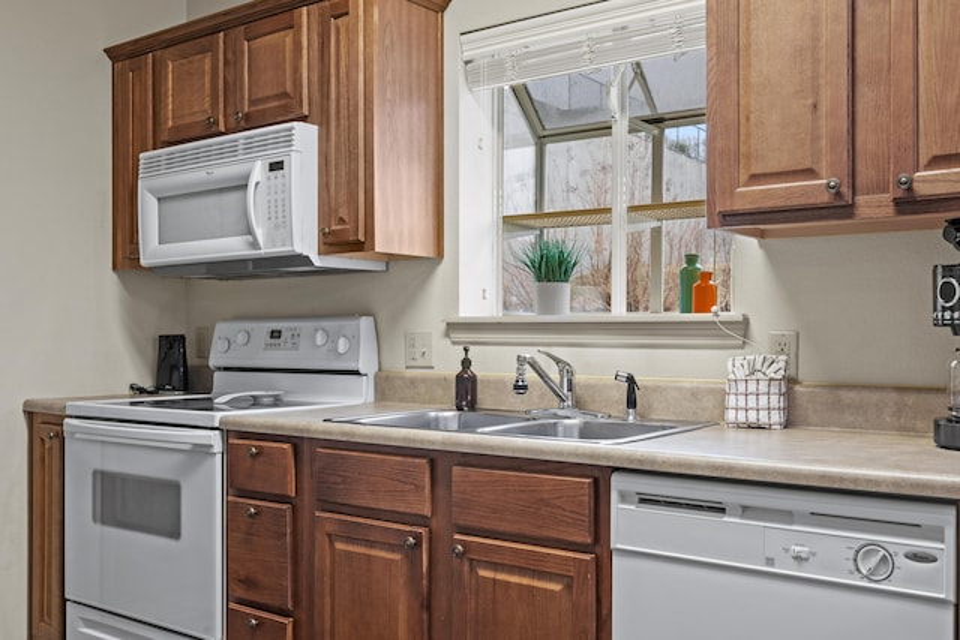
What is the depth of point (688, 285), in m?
2.631
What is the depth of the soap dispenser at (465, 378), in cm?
286.1
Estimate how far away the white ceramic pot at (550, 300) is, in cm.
287.9
